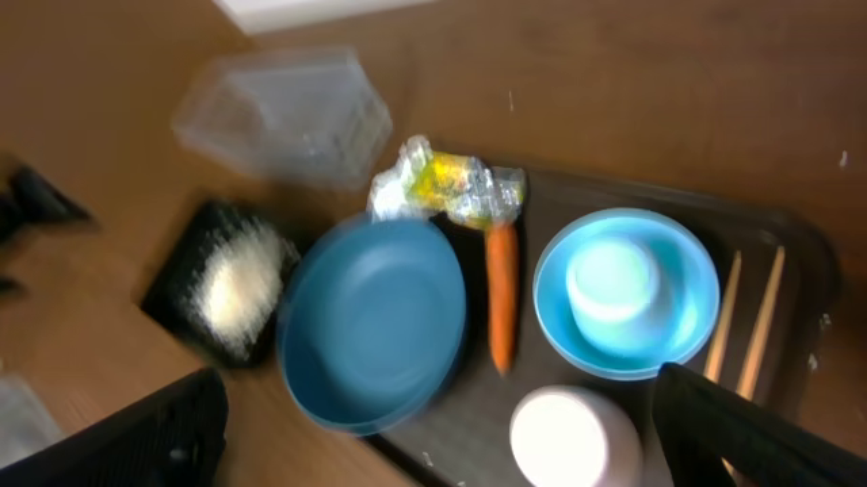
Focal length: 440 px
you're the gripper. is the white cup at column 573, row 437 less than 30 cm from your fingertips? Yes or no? Yes
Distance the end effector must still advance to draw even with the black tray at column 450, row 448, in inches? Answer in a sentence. Along the gripper's pointing direction, the black tray at column 450, row 448 lies ahead of the fingertips by 7.3 in.
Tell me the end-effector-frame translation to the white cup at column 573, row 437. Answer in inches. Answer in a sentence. The hand-frame displacement from the fingertips to the white cup at column 573, row 437 is 3.2 in to the right, 5.2 in down and 4.2 in forward.
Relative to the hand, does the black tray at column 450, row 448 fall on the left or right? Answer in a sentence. To reach the black tray at column 450, row 448, the hand has to go right.
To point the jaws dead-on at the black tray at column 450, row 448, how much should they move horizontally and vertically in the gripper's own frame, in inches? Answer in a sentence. To center the black tray at column 450, row 448 on the tool axis, the gripper moves 0.6 in to the right and 9.2 in down.
